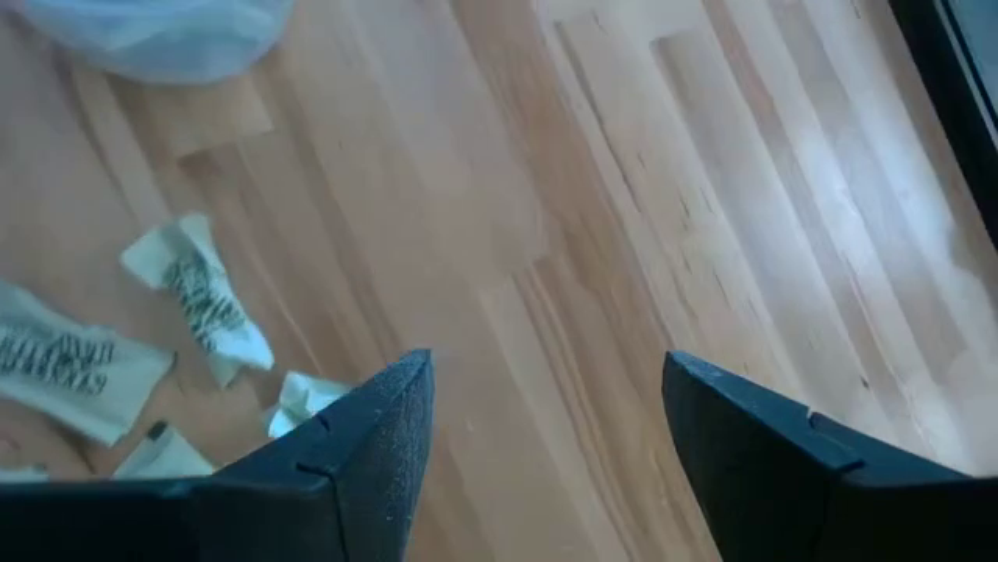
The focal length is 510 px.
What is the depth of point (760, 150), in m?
0.265
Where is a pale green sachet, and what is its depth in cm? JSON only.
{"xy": [81, 373], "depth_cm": 15.6}
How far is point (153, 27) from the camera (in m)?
0.178
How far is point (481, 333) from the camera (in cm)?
20.5
